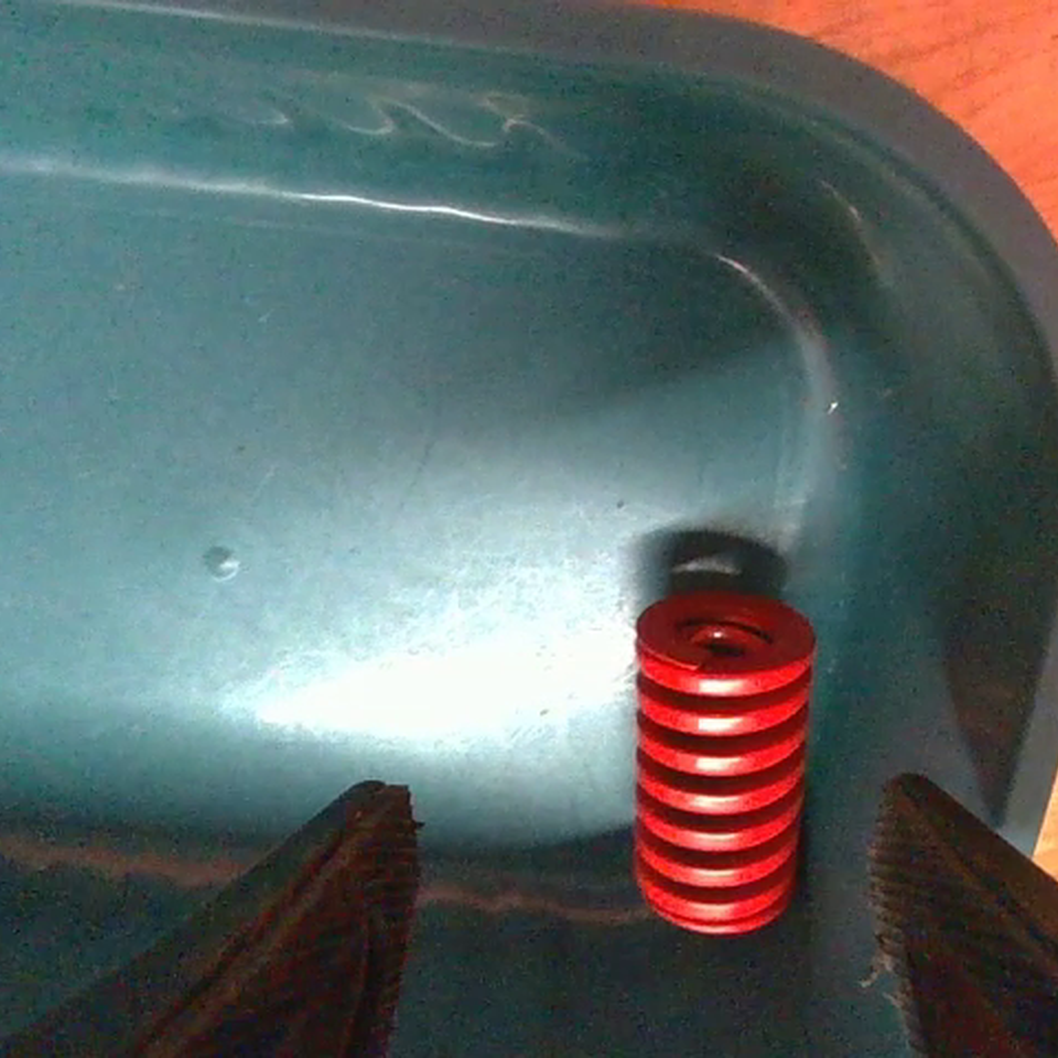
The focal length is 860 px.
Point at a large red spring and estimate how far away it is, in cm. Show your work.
Pixel: (726, 660)
Endpoints: (723, 933), (726, 594)
Size in the image = sqrt((726 - 723)^2 + (933 - 594)^2) = 339 px
Real size: about 5.8 cm
Distance from the camera = focal length * real size / size in the image = 860 * 5.8 / 339 = 14.7 cm
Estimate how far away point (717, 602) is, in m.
0.150
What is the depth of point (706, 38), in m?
0.078
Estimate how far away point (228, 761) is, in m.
0.169
